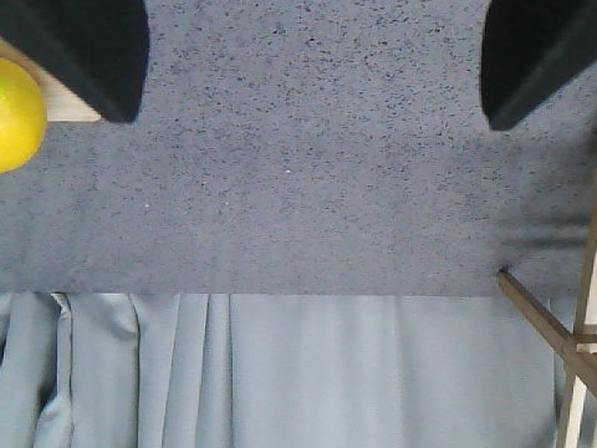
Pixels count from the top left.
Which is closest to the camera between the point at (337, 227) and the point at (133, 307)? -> the point at (337, 227)
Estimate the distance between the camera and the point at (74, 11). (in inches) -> approx. 3.6 in
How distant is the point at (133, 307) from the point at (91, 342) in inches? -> approx. 2.5 in
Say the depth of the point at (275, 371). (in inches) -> approx. 26.5 in
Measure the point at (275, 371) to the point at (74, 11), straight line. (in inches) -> approx. 24.2 in
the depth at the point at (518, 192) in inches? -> approx. 20.6 in
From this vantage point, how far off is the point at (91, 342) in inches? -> approx. 27.0 in
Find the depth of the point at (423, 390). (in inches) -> approx. 26.1 in
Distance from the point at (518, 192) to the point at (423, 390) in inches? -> approx. 10.1 in
